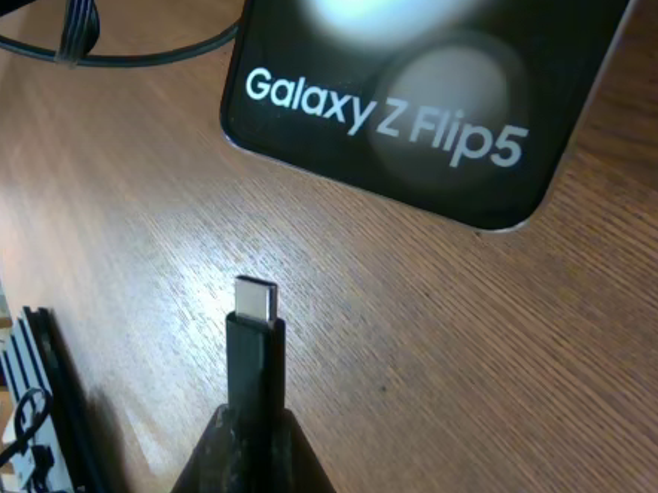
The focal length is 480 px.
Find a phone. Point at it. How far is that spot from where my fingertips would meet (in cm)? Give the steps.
Where the fingertips would meet: at (262, 430), depth: about 9.5 cm
Phone: at (408, 90), depth: about 9.0 cm
Ahead = object depth - fingertip depth = 9.0 - 9.5 = -0.5 cm
Right of the fingertips: about 2.7 cm
Down from the fingertips: about -6.5 cm
Straight-line distance = sqrt(ahead^2 + right^2 + down^2) = sqrt((-0.5)^2 + 2.7^2 + (-6.5)^2) = 7.1 cm
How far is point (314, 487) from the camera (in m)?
0.062
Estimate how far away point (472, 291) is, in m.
0.186
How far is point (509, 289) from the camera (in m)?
0.177
